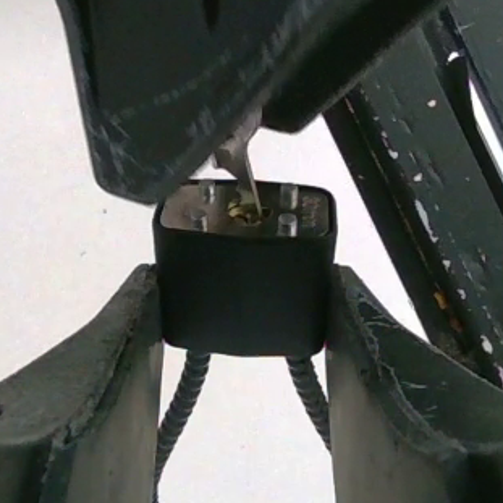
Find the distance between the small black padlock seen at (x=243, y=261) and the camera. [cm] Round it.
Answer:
Around 13cm.
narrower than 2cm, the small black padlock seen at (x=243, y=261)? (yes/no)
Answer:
No.
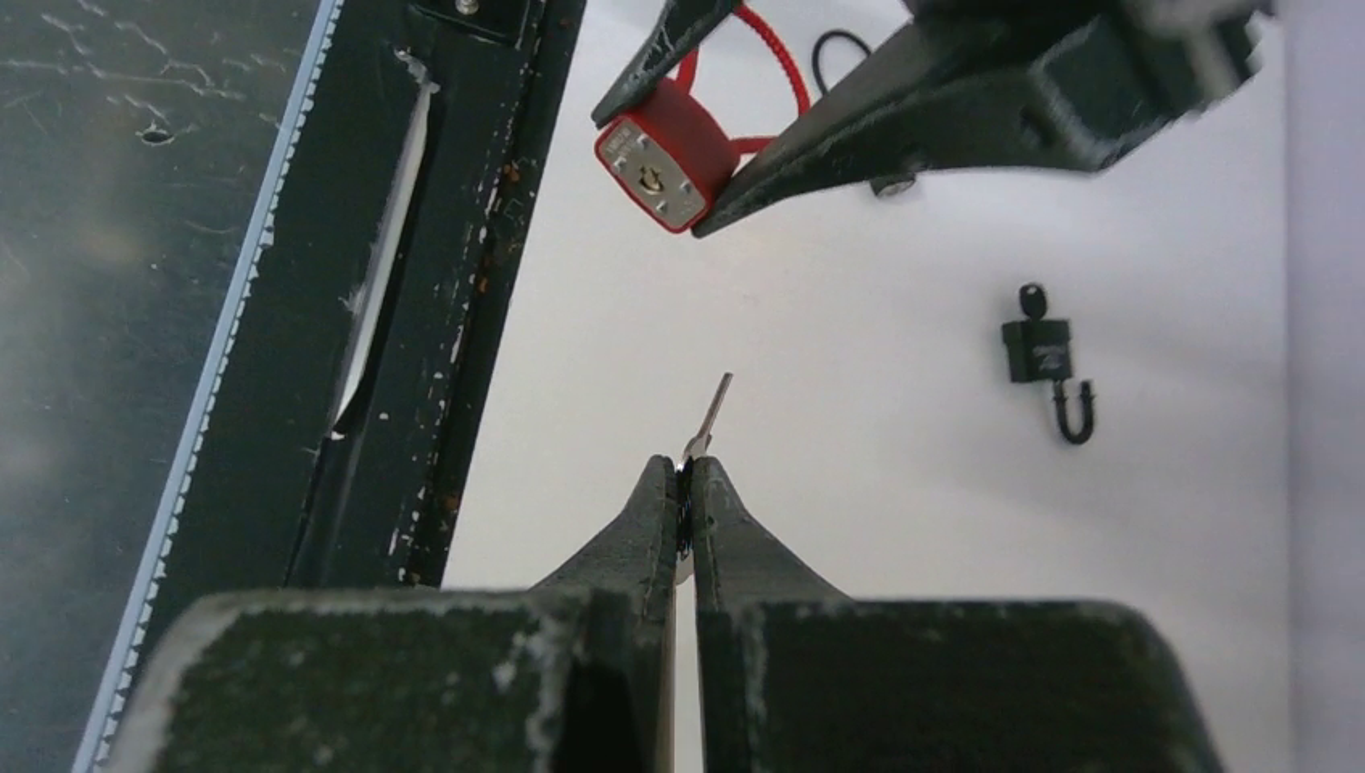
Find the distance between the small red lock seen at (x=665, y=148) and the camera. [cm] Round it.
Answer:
Around 18cm.
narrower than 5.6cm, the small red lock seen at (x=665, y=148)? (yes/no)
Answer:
Yes.
